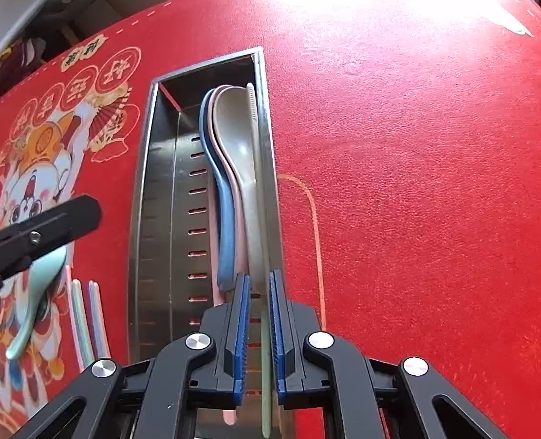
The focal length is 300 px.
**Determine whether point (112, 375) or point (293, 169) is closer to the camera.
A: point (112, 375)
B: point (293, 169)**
A: point (112, 375)

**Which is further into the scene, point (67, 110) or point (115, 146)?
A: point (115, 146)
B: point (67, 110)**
B: point (67, 110)

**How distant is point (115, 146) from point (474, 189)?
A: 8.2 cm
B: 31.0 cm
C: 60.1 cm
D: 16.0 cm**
B: 31.0 cm

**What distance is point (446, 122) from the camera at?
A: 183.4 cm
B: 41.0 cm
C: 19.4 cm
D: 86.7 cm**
C: 19.4 cm

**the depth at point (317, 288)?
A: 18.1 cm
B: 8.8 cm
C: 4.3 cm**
A: 18.1 cm

